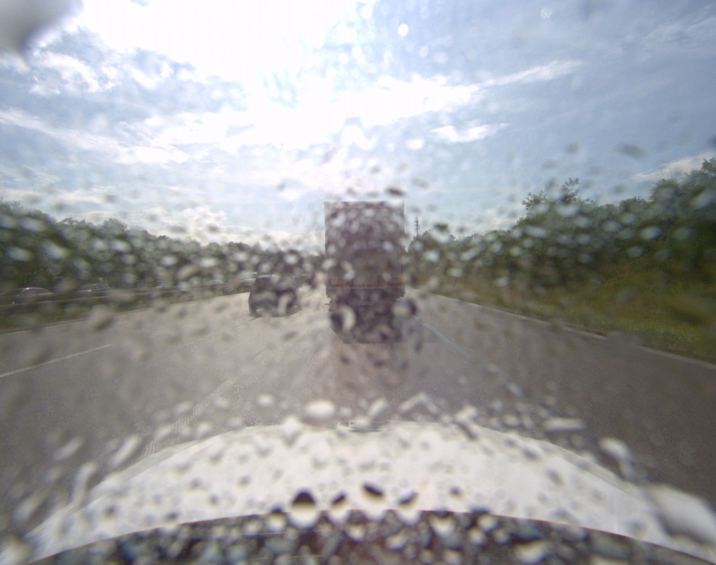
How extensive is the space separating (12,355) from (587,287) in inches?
942

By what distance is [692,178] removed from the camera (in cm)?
1825

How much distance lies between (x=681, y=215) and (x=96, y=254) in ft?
209

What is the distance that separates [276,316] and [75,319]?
23.8 ft

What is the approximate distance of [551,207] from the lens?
105 ft

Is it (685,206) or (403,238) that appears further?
(685,206)

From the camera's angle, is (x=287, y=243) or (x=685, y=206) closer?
(x=287, y=243)

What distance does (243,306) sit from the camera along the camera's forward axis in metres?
15.2

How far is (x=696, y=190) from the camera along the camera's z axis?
16085 mm

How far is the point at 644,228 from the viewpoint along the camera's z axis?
19.5m

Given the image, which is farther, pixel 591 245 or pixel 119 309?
pixel 591 245

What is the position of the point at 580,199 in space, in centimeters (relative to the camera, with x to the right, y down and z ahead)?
(1701, -632, 3019)

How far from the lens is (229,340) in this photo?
29.8ft

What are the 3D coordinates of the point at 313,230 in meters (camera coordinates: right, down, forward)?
(-1.44, -1.64, 12.37)

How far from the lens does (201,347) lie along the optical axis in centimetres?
835

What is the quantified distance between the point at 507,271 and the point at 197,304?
26.2m

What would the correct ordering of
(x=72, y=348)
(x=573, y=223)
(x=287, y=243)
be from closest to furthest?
(x=72, y=348), (x=287, y=243), (x=573, y=223)

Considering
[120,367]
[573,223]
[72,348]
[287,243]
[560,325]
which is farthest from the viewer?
[573,223]

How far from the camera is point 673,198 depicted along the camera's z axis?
18027 millimetres

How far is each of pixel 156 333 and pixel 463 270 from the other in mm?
46132

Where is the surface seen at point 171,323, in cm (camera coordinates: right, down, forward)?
(-591, 128, 1237)

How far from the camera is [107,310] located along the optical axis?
16.4 metres

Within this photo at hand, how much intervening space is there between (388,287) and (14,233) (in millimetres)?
53476
